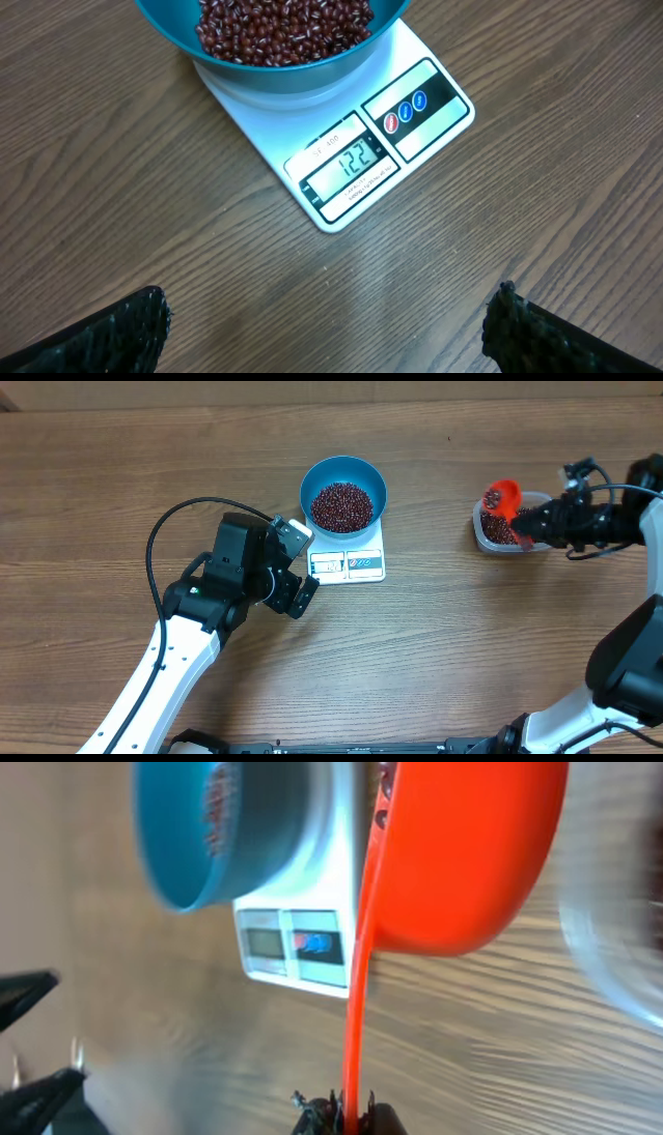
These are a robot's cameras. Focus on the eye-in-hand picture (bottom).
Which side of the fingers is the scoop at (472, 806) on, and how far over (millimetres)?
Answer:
Should be 19 millimetres right.
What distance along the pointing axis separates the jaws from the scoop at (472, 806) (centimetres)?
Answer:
Approximately 2.1 centimetres.
